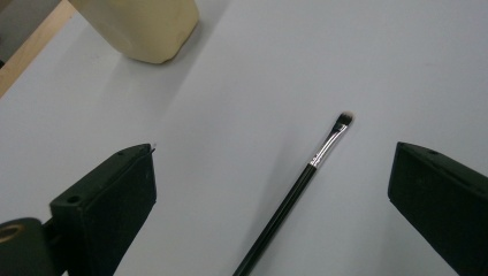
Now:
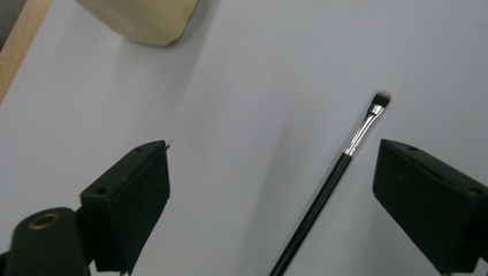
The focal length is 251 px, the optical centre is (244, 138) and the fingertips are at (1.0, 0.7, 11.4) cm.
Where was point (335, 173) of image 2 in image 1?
[300, 182]
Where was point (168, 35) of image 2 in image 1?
[162, 53]
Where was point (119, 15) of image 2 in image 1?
[119, 30]
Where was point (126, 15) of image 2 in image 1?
[125, 31]
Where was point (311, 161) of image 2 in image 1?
[279, 170]
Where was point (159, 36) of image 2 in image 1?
[153, 53]
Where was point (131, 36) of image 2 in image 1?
[129, 52]
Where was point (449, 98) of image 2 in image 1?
[403, 121]
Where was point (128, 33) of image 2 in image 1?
[126, 50]
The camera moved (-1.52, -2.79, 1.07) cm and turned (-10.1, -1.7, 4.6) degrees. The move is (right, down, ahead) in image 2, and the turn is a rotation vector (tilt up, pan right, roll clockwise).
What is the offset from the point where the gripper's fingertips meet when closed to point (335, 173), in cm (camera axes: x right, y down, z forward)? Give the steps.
Match in image 1: (300, 182)
Lens distortion: small
Corrected for the turn = (300, 182) rotated by (10.1, 1.7, -4.6) degrees = (309, 133)
Disparity in y = 133 - 173 = -40 px
Pixels from centre = 133 - 138 = -5 px
Depth = (focal length * move down - pixels from centre * move ahead) / disparity = (251 * (-2.79) - (-5) * 1.07) / (-40) = (-700.29 - (-5.35)) / (-40) = -694.94 / (-40) = 17.4 cm
Right of the camera = (x - centre x) * depth / focal length = (335 - 244) * 17.4 / 251 = 6.3 cm
Down from the camera = (y - centre y) * depth / focal length = (173 - 138) * 17.4 / 251 = 2.4 cm
Offset = (right, down, depth) - fingertips = (6.3, 2.4, 17.4) - (1.0, 0.7, 11.4) = (5.3, 1.7, 6.0) cm
Between the fingers? no
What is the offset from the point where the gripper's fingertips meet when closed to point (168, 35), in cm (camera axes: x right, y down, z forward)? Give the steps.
Match in image 1: (162, 53)
Lens distortion: small
Corrected for the turn = (162, 53) rotated by (10.1, 1.7, -4.6) degrees = (155, 9)
Disparity in y = 9 - 35 = -26 px
Pixels from centre = 9 - 138 = -129 px
Depth = (focal length * move down - pixels from centre * move ahead) / disparity = (251 * (-2.79) - (-129) * 1.07) / (-26) = (-700.29 - (-138.03)) / (-26) = -562.26 / (-26) = 21.6 cm
Right of the camera = (x - centre x) * depth / focal length = (168 - 244) * 21.6 / 251 = -6.5 cm
Down from the camera = (y - centre y) * depth / focal length = (35 - 138) * 21.6 / 251 = -8.9 cm
Offset = (right, down, depth) - fingertips = (-6.5, -8.9, 21.6) - (1.0, 0.7, 11.4) = (-7.5, -9.6, 10.2) cm
Between the fingers? no
